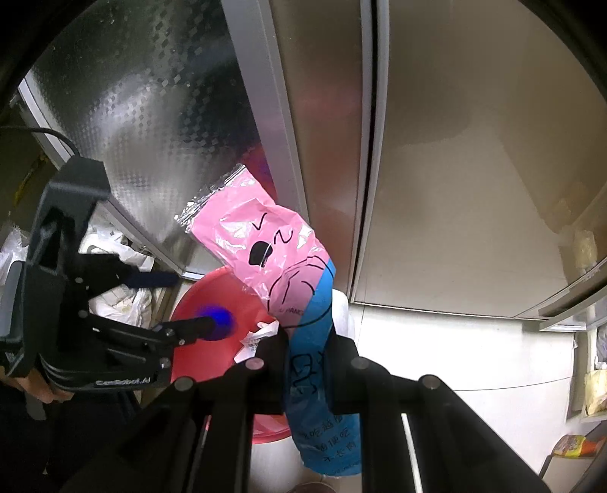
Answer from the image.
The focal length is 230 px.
Operator: Which of the point at (353, 107) and the point at (357, 299) is the camera farther from?
Robot: The point at (357, 299) lies farther out.
Operator: Say which is nearer to the lens: the point at (479, 174) or the point at (468, 288).
Robot: That would be the point at (479, 174).
Operator: How far is the point at (134, 252) from me, looking through this camera?
Robot: I'd estimate 35.0cm.
Operator: how far away is the point at (242, 453) from the camera in this shot
Robot: Approximately 4.0cm.
